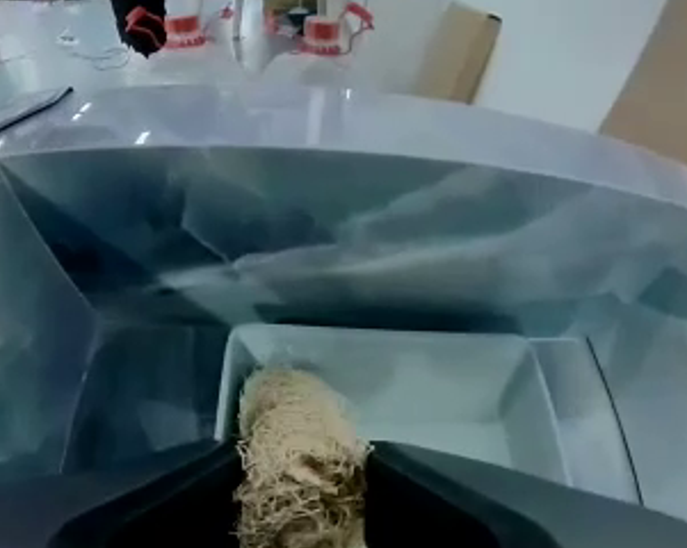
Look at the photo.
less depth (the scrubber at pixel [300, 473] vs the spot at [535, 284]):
the scrubber at pixel [300, 473]
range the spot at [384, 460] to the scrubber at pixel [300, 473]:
22 mm
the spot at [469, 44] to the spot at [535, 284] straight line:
681 mm
